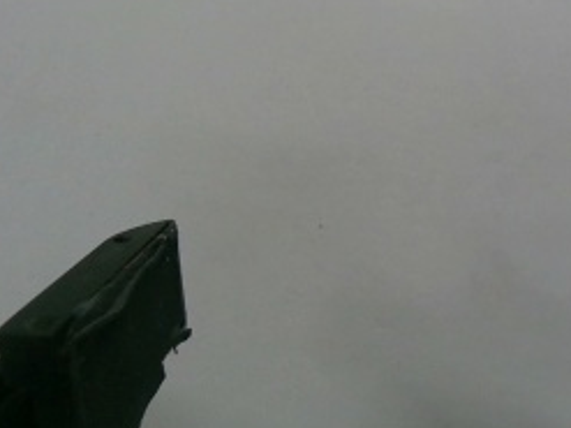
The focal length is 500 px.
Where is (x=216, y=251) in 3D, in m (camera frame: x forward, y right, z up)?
(0.170, -0.022, -0.012)

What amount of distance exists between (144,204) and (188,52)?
0.257 feet

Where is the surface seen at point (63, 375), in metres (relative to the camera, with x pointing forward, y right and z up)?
(0.065, -0.027, -0.020)

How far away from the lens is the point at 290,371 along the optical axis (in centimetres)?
14.7

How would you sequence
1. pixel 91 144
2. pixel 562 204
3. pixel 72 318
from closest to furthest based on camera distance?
pixel 72 318
pixel 562 204
pixel 91 144

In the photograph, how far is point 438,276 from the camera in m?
0.16

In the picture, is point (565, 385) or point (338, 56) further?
point (338, 56)

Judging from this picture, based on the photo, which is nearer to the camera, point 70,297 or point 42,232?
point 70,297

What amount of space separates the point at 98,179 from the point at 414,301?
0.12 m

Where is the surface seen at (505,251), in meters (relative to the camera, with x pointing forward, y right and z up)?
(0.161, 0.074, -0.012)

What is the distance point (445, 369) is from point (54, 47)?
0.677 ft

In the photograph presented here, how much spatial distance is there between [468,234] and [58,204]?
0.14 m

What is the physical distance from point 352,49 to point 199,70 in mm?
65

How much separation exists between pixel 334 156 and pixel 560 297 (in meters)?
0.09

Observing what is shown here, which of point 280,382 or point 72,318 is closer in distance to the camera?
point 72,318

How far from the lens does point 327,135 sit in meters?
0.19

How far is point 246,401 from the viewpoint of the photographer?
144 millimetres

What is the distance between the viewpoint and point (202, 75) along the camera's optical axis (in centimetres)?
21.5

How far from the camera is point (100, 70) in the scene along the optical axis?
0.22 meters

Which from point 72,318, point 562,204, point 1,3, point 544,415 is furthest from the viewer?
point 1,3

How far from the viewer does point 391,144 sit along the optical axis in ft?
0.61

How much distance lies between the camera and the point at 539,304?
15.0 centimetres

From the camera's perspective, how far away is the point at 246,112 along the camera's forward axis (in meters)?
0.20
